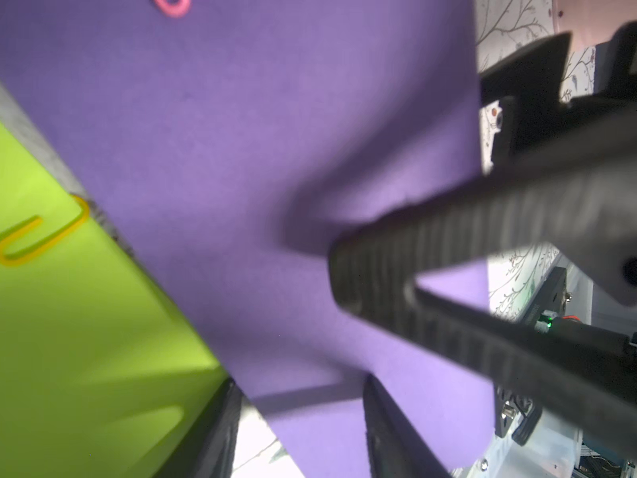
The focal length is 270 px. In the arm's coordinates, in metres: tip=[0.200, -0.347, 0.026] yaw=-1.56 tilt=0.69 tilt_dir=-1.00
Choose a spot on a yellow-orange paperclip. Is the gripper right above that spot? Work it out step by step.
Yellow-orange paperclip: at (44, 245)
Spot straight below the gripper: (295, 387)
Error right in the picture: about -0.064 m
Error up in the picture: about 0.053 m
Picture right, in the arm's axes = (cos(yaw), sin(yaw)) = (cos(-1.56), sin(-1.56)) = (0.011, -1.000)
Picture up, in the arm's axes = (-sin(yaw), cos(yaw)) = (1.000, 0.011)
Move = error right * picture right + error up * picture up = -0.064 * (0.011, -1.000) + 0.053 * (1.000, 0.011) = (0.052, 0.065) m
Goal = tip + move = (0.200, -0.347) + (0.052, 0.065) = (0.252, -0.282) m
Length of the move = sqrt(0.052^2 + 0.065^2) = 0.083 m
Lined up (within 0.02 m)? 0.083 >= 0.02, so no
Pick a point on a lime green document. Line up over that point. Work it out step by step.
Lime green document: at (20, 330)
Spot straight below the gripper: (295, 387)
Error right in the picture: about -0.071 m
Error up in the picture: about 0.034 m
Picture right, in the arm's axes = (cos(yaw), sin(yaw)) = (cos(-1.56), sin(-1.56)) = (0.011, -1.000)
Picture up, in the arm's axes = (-sin(yaw), cos(yaw)) = (1.000, 0.011)
Move = error right * picture right + error up * picture up = -0.071 * (0.011, -1.000) + 0.034 * (1.000, 0.011) = (0.033, 0.071) m
Goal = tip + move = (0.200, -0.347) + (0.033, 0.071) = (0.233, -0.276) m
Length of the move = sqrt(0.033^2 + 0.071^2) = 0.078 m
Lined up already (within 0.02 m)? 0.078 >= 0.02, so no
